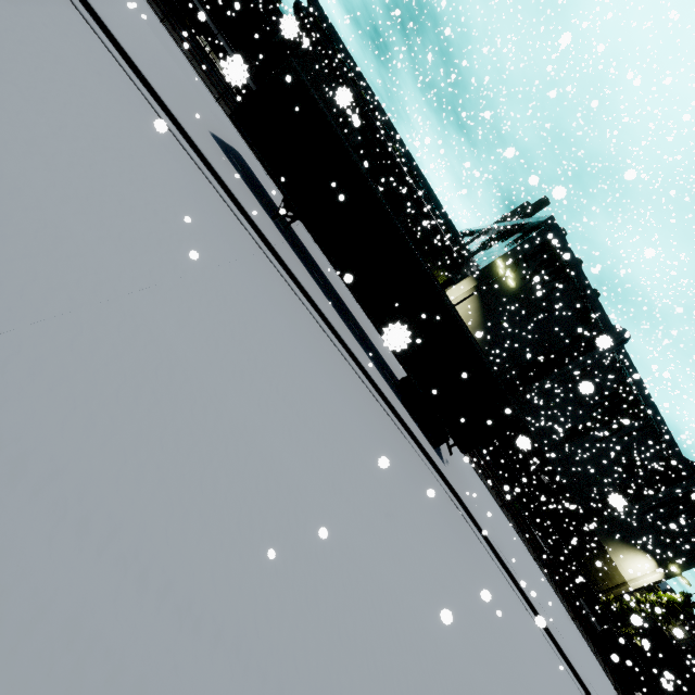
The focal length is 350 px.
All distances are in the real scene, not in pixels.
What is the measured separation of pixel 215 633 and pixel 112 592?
100cm

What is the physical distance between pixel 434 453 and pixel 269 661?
11.6 m

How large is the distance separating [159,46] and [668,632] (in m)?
63.2

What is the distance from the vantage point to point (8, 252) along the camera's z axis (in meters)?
3.37

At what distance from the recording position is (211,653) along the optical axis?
113 inches

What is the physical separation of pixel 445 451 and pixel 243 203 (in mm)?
13496

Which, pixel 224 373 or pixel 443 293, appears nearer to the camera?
pixel 224 373

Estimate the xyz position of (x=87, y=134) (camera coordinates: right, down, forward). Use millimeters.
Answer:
(-4339, -3560, 5797)

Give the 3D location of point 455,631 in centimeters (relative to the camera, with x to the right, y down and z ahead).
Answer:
(220, 578, 707)

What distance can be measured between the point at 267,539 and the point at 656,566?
178ft

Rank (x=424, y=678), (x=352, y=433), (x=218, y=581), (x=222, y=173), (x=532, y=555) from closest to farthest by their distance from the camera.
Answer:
1. (x=218, y=581)
2. (x=424, y=678)
3. (x=352, y=433)
4. (x=222, y=173)
5. (x=532, y=555)

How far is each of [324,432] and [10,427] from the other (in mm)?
5044

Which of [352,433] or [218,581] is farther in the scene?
[352,433]

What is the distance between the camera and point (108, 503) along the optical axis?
2863 mm

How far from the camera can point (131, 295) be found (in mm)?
4504

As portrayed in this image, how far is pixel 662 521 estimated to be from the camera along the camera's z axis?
122 ft

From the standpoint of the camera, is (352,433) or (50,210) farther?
(352,433)

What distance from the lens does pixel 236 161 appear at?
13117 millimetres

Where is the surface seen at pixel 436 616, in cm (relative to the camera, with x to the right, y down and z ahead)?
(171, 519, 671)

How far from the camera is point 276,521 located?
441cm

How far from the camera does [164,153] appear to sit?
821 cm

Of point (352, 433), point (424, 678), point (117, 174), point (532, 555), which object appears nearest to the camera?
point (424, 678)

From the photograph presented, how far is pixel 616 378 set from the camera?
33.2m
